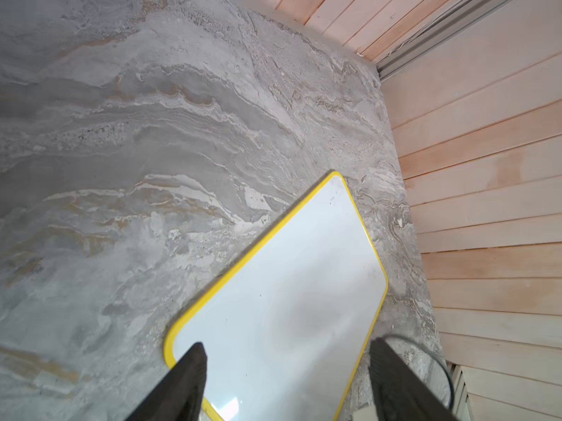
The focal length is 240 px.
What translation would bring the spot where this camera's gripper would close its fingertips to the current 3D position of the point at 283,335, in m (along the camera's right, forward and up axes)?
(-0.001, 0.147, -0.069)

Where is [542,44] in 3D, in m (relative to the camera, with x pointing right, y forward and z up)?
(0.449, 0.395, 0.267)

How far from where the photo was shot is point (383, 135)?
481mm

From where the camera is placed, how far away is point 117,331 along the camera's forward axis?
157mm

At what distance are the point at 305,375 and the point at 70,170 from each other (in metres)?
0.269

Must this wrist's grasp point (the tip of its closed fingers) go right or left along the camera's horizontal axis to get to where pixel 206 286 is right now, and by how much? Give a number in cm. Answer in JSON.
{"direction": "left", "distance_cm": 6.6}

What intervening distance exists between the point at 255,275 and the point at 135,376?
112mm

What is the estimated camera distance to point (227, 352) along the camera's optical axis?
201 mm

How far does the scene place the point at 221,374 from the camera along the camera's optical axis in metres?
0.195

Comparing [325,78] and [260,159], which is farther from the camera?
[325,78]

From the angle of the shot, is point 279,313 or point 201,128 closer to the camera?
point 201,128

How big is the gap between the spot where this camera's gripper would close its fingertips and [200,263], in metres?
0.128

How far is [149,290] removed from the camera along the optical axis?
0.173m

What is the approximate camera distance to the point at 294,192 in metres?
0.288

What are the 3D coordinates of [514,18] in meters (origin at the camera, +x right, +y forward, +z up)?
(0.414, 0.412, 0.320)

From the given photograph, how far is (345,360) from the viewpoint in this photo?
29.7 centimetres

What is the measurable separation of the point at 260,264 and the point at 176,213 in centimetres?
9.2

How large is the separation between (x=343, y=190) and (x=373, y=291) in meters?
0.158

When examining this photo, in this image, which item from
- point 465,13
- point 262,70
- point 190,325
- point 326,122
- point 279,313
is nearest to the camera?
point 190,325

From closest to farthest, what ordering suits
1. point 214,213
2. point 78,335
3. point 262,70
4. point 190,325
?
point 78,335
point 190,325
point 214,213
point 262,70

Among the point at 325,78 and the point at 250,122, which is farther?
the point at 325,78

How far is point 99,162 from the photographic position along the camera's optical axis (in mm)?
168

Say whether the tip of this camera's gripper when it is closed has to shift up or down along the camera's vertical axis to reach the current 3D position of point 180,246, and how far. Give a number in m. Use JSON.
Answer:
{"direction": "up", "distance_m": 0.025}

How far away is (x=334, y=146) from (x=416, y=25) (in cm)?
33.5

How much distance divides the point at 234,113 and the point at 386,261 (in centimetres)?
33.6

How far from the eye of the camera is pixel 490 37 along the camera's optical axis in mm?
437

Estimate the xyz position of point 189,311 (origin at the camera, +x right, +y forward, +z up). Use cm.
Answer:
(-7.2, 18.8, -7.5)
